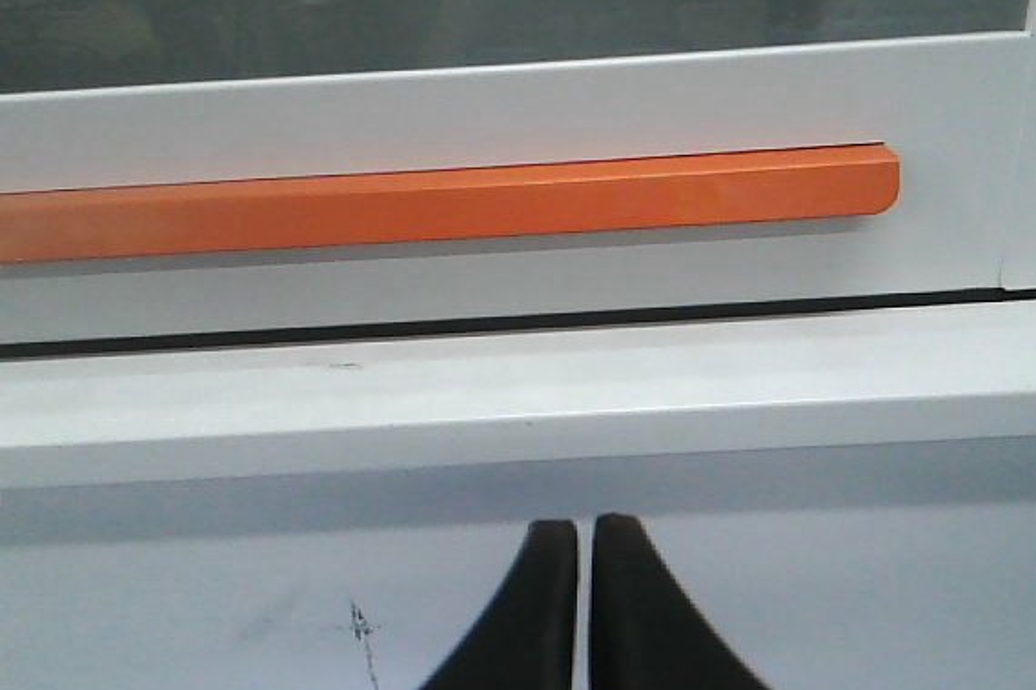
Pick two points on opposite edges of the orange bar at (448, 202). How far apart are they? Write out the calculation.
Physical span ≈ 3.0 cm
Opposite edges: (447, 169), (451, 240)
Span in pixels = √((451 - 447)² + (240 - 169)²) = 71 px
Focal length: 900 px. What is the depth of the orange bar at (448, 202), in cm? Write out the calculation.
Depth = focal length × physical span / span in pixels = 900 × 3.0 / 71 = 38.0 cm
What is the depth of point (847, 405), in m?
0.340
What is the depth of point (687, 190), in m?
0.357
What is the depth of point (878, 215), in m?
0.375
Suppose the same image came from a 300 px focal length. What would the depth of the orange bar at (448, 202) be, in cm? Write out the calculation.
Depth = focal length × physical span / span in pixels = 300 × 3.0 / 71 = 12.7 cm
